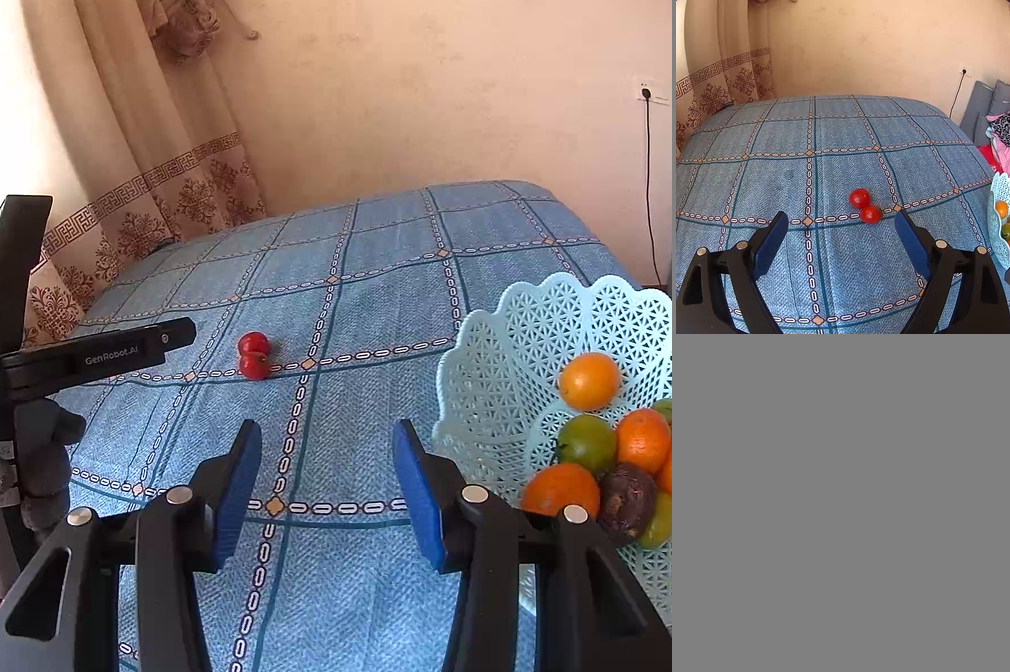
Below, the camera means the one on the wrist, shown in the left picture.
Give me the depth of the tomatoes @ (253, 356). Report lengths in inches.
11.5 inches
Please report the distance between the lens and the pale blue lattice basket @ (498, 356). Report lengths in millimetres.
190 millimetres
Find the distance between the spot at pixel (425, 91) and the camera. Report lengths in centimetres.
89.3 centimetres
